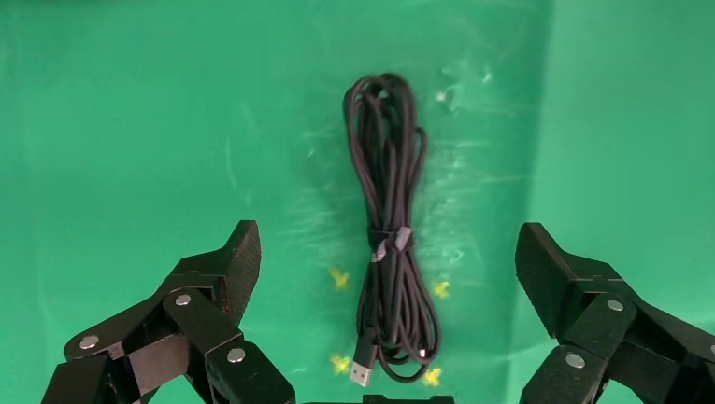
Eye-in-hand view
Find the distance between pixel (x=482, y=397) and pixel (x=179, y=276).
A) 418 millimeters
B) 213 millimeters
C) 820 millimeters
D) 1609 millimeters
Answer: B
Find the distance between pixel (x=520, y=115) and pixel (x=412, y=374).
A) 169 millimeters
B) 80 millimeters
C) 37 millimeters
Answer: A
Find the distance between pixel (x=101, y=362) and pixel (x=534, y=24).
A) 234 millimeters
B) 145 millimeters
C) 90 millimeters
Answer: A
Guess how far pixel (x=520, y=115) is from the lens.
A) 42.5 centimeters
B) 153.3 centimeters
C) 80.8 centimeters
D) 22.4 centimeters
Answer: D
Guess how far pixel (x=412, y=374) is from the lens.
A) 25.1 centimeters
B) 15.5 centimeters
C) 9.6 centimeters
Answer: A
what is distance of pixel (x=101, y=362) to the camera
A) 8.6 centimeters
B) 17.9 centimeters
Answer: A
